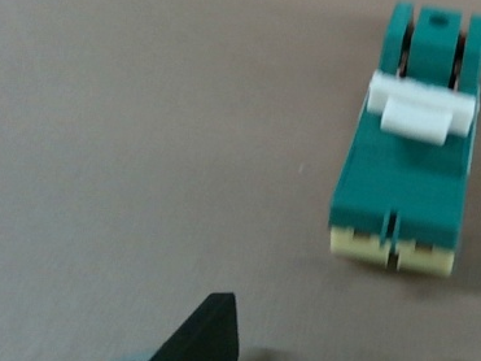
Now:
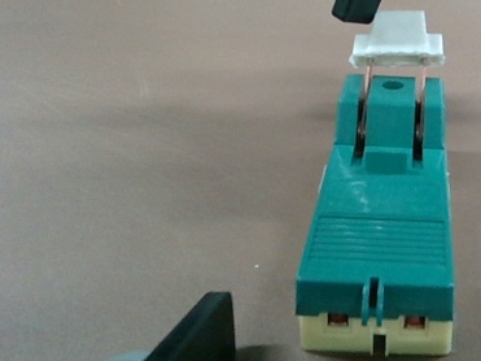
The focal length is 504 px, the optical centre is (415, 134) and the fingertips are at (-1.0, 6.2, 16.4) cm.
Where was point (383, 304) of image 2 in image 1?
[399, 232]
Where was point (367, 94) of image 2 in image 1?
[414, 26]
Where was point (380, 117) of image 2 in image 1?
[422, 55]
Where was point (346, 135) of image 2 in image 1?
[390, 65]
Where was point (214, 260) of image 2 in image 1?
[265, 157]
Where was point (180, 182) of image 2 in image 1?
[240, 73]
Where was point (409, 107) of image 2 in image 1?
[449, 48]
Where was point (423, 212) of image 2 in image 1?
[446, 154]
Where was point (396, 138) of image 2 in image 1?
[434, 75]
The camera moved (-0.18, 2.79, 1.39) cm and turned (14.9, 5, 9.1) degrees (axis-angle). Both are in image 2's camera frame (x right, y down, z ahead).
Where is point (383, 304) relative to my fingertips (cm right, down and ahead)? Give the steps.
In image 1: (399, 232)
Lens distortion: small
Without the rotation = (399, 232) rotated by (-14.9, -5, -9.1) degrees = (380, 384)
Parallax in y = 384 − 304 = 80 px
Pixels from centre = 384 − 134 = 250 px
Depth = (focal length × move down − pixels from centre × move ahead) / parallax = (504 × 2.79 − 250 × 1.39) / 80 = (1406.16 − 347.5) / 80 = 1058.66 / 80 = 13.2 cm
Right of the camera = (x − centre x) × depth / focal length = (383 − 415) × 13.2 / 504 = -0.8 cm
Down from the camera = (y − centre y) × depth / focal length = (304 − 134) × 13.2 / 504 = 4.5 cm
From the fingertips = (right, down, depth) − fingertips = (-0.8, 4.5, 13.2) − (-1.0, 6.2, 16.4) = (0.2, -1.7, -3.2) cm
Between the fingers? no
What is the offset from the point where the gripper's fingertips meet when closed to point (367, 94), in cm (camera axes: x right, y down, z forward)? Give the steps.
In image 1: (414, 26)
Lens distortion: small
Without the rotation = (414, 26) rotated by (-14.9, -5, -9.1) degrees = (364, 163)
Parallax in y = 163 − 94 = 69 px
Pixels from centre = 163 − 134 = 29 px
Depth = (focal length × move down − pixels from centre × move ahead) / parallax = (504 × 2.79 − 29 × 1.39) / 69 = (1406.16 − 40.31) / 69 = 1365.85 / 69 = 19.8 cm
Right of the camera = (x − centre x) × depth / focal length = (367 − 415) × 19.8 / 504 = -1.9 cm
Down from the camera = (y − centre y) × depth / focal length = (94 − 134) × 19.8 / 504 = -1.6 cm
From the fingertips = (right, down, depth) − fingertips = (-1.9, -1.6, 19.8) − (-1.0, 6.2, 16.4) = (-0.9, -7.8, 3.4) cm
Between the fingers? no
